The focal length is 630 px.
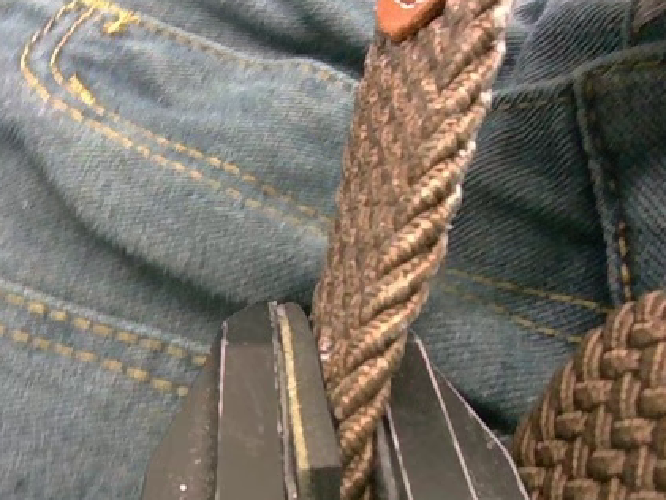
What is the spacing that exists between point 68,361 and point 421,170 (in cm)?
6.2

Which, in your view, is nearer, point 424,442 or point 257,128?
point 424,442

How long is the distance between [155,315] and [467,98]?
2.30 inches

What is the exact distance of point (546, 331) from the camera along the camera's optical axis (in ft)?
0.326

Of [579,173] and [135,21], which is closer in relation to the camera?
[579,173]

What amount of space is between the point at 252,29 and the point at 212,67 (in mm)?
17

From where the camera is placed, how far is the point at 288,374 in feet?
0.222

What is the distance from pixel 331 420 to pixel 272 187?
0.056 meters

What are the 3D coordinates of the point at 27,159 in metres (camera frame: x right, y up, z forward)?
(-0.056, 0.017, 0.111)

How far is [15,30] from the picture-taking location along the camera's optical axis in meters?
0.132

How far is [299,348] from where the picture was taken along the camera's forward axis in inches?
2.81

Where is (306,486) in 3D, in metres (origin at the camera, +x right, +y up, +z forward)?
(-0.003, -0.022, 0.057)

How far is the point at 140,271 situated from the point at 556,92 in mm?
74

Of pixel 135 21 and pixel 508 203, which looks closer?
pixel 508 203

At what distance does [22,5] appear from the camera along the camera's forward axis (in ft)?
0.451

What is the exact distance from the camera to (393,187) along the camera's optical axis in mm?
67

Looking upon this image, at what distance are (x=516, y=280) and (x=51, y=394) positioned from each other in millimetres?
75

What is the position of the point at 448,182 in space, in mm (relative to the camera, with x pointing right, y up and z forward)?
(11, 7, 64)

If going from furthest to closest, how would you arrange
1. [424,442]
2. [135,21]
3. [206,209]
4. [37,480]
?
[135,21] > [206,209] > [37,480] > [424,442]

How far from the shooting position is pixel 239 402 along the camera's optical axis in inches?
2.54

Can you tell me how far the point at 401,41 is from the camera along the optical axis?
76 millimetres

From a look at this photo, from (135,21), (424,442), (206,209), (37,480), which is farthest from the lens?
(135,21)

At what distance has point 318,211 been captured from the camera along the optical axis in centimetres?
10.7
